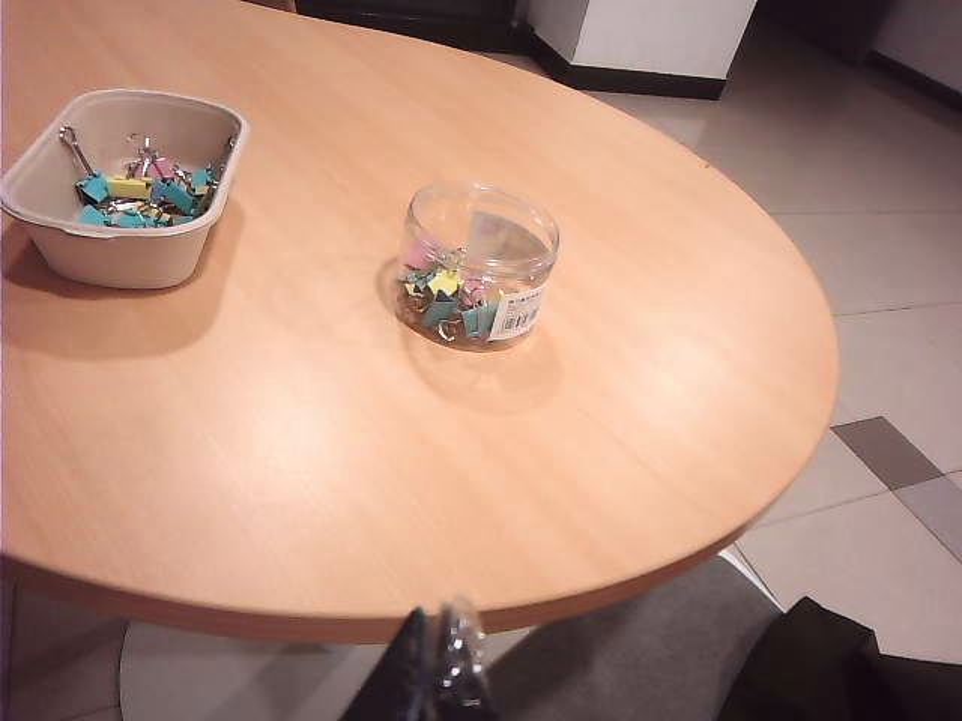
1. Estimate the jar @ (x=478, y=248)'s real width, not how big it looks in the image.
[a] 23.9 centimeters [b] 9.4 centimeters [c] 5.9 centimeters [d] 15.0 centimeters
[b] 9.4 centimeters
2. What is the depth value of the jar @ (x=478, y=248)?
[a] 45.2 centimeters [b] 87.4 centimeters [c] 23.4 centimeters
[a] 45.2 centimeters
